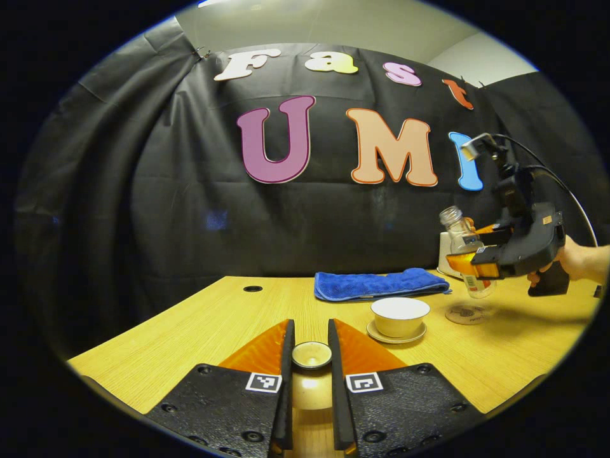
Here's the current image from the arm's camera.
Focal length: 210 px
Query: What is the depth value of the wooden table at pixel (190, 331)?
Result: 24.5 centimeters from the camera.
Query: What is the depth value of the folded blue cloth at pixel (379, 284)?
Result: 42.6 centimeters from the camera.
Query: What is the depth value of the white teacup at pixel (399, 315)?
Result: 22.3 centimeters from the camera.
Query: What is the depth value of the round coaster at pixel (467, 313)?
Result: 25.6 centimeters from the camera.
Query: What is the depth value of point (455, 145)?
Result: 59.0 centimeters from the camera.
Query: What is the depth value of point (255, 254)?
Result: 66.1 centimeters from the camera.
